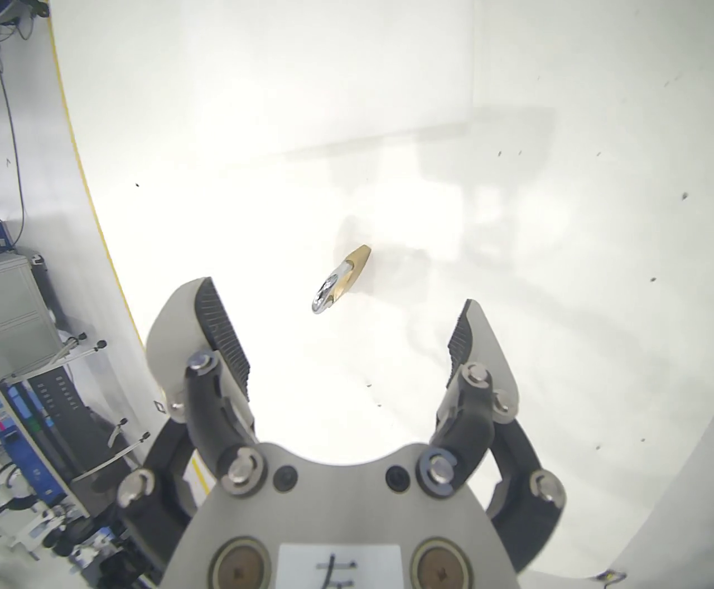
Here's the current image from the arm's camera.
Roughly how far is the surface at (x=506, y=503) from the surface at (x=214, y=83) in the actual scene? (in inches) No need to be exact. 11 inches
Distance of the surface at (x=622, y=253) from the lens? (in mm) 149 millimetres
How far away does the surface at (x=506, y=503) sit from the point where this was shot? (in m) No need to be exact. 0.07 metres
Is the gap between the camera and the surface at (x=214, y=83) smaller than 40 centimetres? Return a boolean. true
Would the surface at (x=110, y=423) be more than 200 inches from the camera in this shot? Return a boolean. false
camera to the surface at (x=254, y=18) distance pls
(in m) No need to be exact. 0.17 metres
